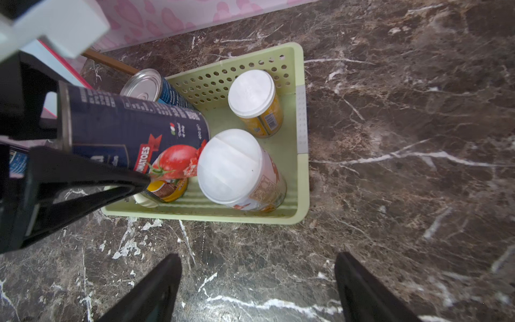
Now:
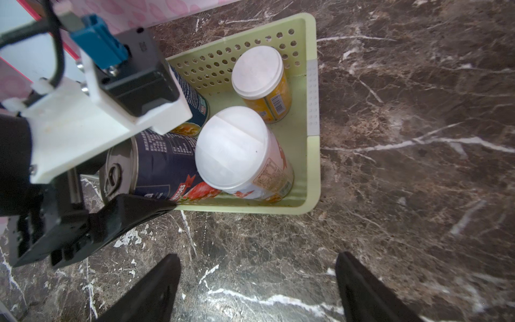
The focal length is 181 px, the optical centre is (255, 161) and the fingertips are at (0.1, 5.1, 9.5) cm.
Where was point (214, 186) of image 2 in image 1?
[215, 201]
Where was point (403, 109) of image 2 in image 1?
[382, 126]
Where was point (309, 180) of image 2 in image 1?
[299, 193]
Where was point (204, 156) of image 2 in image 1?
[205, 173]
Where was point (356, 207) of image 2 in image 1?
[343, 215]
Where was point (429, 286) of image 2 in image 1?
[407, 285]
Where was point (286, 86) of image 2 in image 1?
[278, 105]
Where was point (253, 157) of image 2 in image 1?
[250, 175]
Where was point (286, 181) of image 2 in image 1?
[279, 193]
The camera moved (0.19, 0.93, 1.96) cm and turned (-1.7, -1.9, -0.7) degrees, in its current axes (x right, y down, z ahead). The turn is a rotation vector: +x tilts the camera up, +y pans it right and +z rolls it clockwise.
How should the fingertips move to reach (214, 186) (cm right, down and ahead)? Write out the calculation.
In image 1: (215, 201)
Lens distortion: small
Corrected for the turn = (215, 201) rotated by (1.7, 1.9, 0.7) degrees = (221, 195)
Shift in y = 195 - 186 = 9 px, too small to triangulate
Depth by eye ≈ 14.2 cm
Right of the camera = (x - centre x) × depth / focal length = (214 - 255) × 14.2 / 181 = -3.2 cm
Down from the camera = (y - centre y) × depth / focal length = (186 - 161) × 14.2 / 181 = 2.0 cm
From the fingertips = (right, down, depth) - fingertips = (-3.2, 2.0, 14.2) - (0.1, 5.1, 9.5) = (-3.3, -3.1, 4.7) cm
Is that point where the fingertips would close? no
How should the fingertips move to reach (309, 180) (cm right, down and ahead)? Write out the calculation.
In image 1: (299, 193)
Lens distortion: small
Corrected for the turn = (299, 193) rotated by (1.7, 1.9, 0.7) degrees = (305, 188)
Shift in y = 188 - 180 = 8 px, too small to triangulate
Depth by eye ≈ 15.2 cm
Right of the camera = (x - centre x) × depth / focal length = (309 - 255) × 15.2 / 181 = 4.5 cm
Down from the camera = (y - centre y) × depth / focal length = (180 - 161) × 15.2 / 181 = 1.6 cm
From the fingertips = (right, down, depth) - fingertips = (4.5, 1.6, 15.2) - (0.1, 5.1, 9.5) = (4.4, -3.5, 5.7) cm
Is that point where the fingertips would close? no
